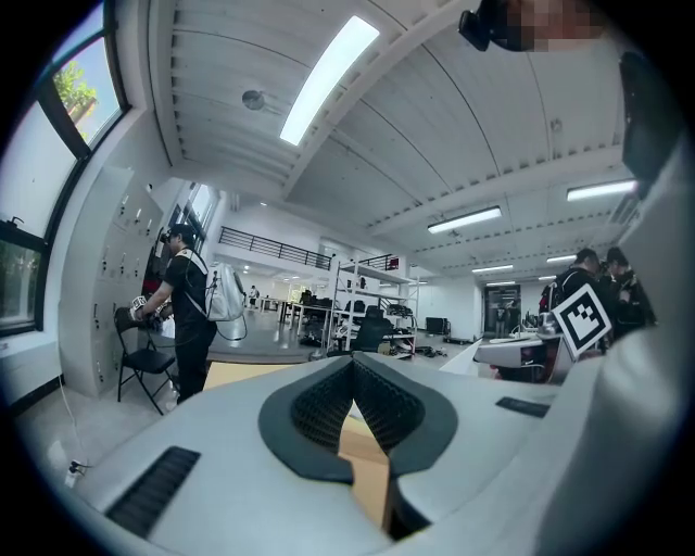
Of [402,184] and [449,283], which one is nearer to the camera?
[402,184]

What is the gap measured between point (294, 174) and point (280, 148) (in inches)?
14.76

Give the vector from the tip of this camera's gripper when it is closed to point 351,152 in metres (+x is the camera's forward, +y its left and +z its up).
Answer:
(1.546, -0.013, 1.518)

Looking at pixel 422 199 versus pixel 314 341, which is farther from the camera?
pixel 314 341

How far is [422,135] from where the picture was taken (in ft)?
4.222

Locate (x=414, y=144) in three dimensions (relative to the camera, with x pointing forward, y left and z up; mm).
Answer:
(1428, -701, 1435)

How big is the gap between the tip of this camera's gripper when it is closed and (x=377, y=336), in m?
2.111

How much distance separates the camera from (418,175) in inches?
73.09

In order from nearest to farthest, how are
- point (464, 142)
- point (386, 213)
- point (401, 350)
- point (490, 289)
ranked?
point (464, 142), point (386, 213), point (401, 350), point (490, 289)

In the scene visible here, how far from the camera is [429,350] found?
384.6 centimetres

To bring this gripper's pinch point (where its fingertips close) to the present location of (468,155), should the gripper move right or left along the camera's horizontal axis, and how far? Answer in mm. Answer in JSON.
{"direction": "right", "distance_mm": 1346}

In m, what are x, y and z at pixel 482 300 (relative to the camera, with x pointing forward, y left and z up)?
(4.856, -4.709, -0.819)

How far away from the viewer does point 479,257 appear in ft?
13.430

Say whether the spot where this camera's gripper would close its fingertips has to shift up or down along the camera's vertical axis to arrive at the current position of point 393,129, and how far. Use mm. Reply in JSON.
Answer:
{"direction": "up", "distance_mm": 1544}

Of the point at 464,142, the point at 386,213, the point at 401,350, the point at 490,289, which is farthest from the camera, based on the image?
the point at 490,289

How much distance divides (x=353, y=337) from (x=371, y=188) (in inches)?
91.32

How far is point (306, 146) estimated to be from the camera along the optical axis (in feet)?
4.990

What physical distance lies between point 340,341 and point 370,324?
1.610ft

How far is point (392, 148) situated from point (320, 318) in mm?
4515

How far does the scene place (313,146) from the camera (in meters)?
1.436

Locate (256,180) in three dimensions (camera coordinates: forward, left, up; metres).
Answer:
(2.108, 1.417, 1.478)

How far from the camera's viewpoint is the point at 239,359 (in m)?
1.840

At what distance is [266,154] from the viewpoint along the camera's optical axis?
1.682 meters

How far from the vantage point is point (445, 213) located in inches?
98.78

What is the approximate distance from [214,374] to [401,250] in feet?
13.760

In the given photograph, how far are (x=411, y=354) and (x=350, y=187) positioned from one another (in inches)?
137.29
